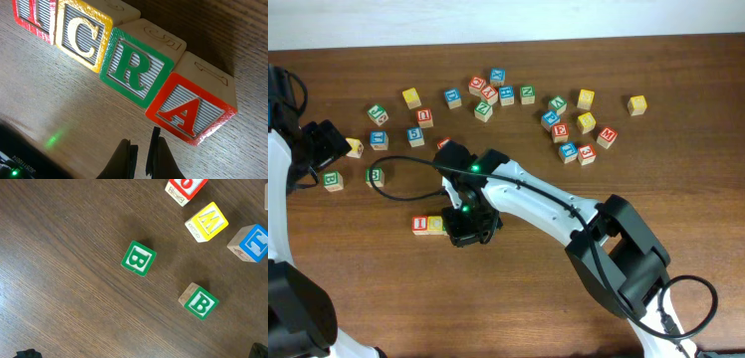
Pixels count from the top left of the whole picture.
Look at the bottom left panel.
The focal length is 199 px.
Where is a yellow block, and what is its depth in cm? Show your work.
Position in the image: (206, 221)
Edge pixels: (198, 212), (215, 234)
Size in the image = sqrt((215 - 198)^2 + (234 - 212)^2) = 28 px
True size ≈ 3.0 cm
Depth = focal length * true size / size in the image = 199 * 3.0 / 28 = 21.3 cm
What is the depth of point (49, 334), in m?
0.264
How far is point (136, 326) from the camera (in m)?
0.263
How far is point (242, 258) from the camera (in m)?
0.242
